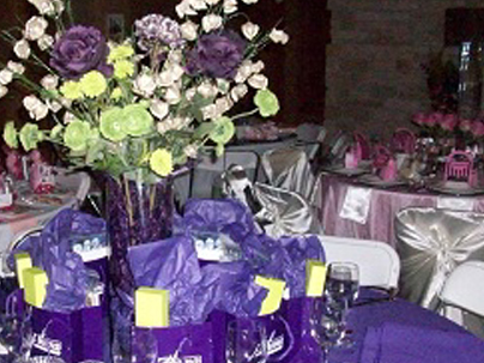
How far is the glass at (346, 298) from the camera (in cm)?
194.3
